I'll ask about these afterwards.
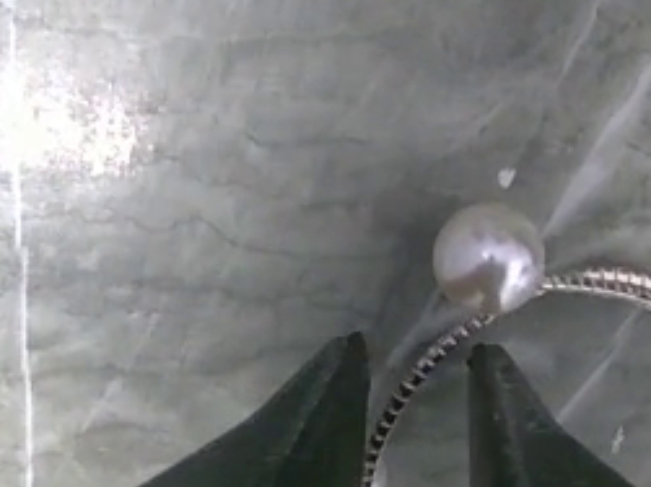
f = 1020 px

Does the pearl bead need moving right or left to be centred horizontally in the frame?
left

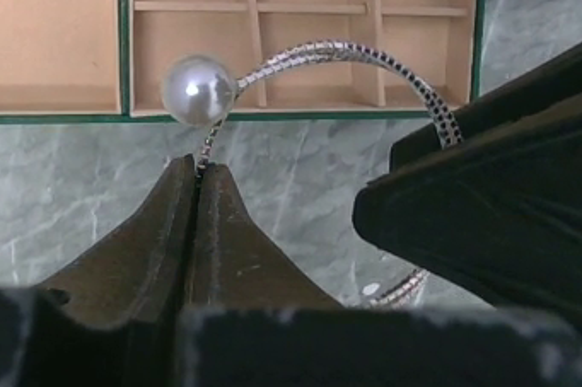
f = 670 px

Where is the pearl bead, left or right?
left

